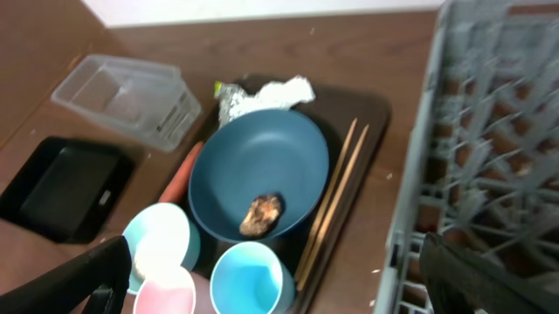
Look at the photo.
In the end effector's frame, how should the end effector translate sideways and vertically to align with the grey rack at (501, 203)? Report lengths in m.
The alignment correction needed for the grey rack at (501, 203) in the gripper's own frame is 0.242 metres to the right and 0.102 metres down.
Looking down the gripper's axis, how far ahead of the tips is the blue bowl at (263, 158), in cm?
That'd be 33.2 centimetres.
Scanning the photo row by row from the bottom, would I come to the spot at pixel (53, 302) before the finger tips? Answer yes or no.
Yes.
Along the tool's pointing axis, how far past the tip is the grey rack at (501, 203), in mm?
Still 184 millimetres.
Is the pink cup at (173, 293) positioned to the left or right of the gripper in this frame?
I'm going with left.
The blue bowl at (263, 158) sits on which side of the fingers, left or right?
From what I can see, left.
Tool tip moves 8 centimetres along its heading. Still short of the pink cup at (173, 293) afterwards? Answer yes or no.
Yes
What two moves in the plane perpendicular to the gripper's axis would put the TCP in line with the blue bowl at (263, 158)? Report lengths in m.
The gripper should go 0.023 metres to the left and 0.118 metres down.
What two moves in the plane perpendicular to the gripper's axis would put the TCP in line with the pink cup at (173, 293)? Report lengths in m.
The in-plane displacement from the gripper axis to the pink cup at (173, 293) amounts to 0.122 metres to the left and 0.212 metres down.
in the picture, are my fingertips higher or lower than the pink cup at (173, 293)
The fingertips are higher in the picture.
